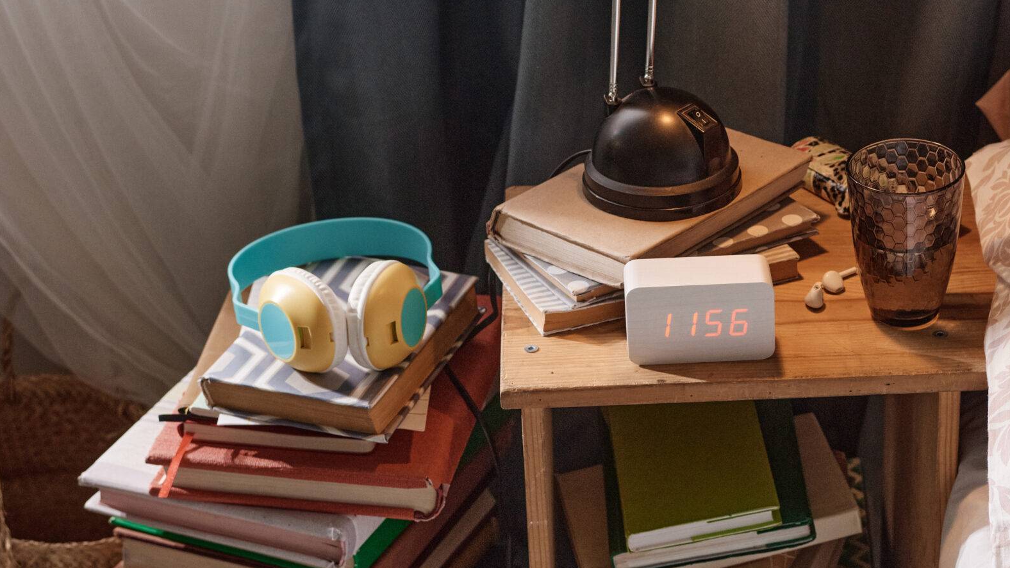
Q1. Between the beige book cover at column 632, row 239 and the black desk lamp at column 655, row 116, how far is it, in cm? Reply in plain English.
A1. Just about 10 cm.

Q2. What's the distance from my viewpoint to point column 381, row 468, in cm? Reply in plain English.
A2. 115 cm, roughly.

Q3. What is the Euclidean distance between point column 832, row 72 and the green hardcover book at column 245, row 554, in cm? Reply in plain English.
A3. My estimate is 67 cm.

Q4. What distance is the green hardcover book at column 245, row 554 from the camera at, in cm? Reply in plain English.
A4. Estimated at 120 cm.

